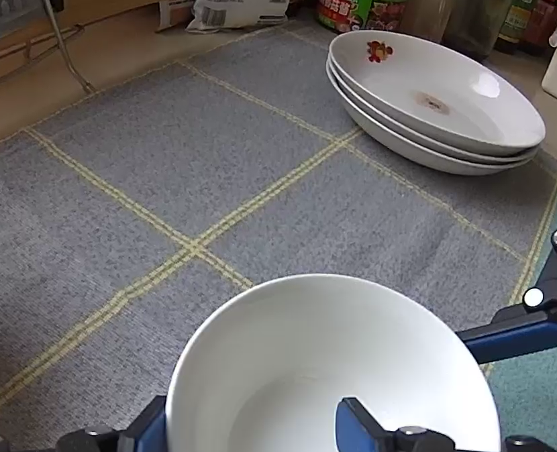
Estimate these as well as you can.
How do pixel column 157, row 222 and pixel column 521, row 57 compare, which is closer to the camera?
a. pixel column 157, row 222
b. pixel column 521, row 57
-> a.
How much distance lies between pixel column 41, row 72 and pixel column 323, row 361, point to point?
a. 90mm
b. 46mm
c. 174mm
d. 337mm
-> d.
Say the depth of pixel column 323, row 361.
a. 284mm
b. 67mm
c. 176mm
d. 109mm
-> c.
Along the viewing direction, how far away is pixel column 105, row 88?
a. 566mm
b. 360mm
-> b.
